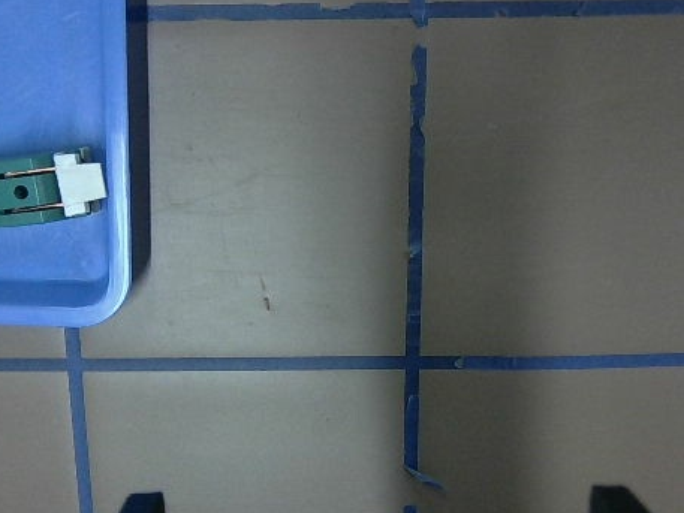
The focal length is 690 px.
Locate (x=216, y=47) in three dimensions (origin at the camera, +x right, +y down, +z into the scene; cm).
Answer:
(-8.1, -13.6, 44.7)

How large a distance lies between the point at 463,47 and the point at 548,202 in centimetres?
11.8

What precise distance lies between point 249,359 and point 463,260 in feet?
0.542

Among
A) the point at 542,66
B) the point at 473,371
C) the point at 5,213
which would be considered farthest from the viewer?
the point at 473,371

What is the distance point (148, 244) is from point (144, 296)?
38 millimetres

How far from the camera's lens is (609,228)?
47.7 cm

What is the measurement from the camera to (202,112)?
45.5 cm

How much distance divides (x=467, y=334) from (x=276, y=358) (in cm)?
13.6

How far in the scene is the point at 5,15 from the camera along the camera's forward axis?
17.22 inches

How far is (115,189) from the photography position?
435 mm

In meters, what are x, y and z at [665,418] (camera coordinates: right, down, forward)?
(0.232, 0.116, 0.507)

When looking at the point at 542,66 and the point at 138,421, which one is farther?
the point at 138,421

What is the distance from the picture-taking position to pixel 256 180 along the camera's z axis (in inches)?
18.31

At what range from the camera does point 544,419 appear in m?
0.505

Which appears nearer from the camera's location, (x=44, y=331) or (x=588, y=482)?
(x=44, y=331)

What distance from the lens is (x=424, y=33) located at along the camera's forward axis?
1.471 feet

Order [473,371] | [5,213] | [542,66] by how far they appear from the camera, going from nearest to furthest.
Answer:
[5,213]
[542,66]
[473,371]

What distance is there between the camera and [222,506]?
514 millimetres

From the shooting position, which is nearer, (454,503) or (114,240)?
(114,240)

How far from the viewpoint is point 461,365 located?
495mm

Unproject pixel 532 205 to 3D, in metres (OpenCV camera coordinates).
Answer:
(0.128, -0.034, 0.473)

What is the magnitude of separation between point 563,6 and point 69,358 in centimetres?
40.9

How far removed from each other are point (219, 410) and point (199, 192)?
15.8 cm
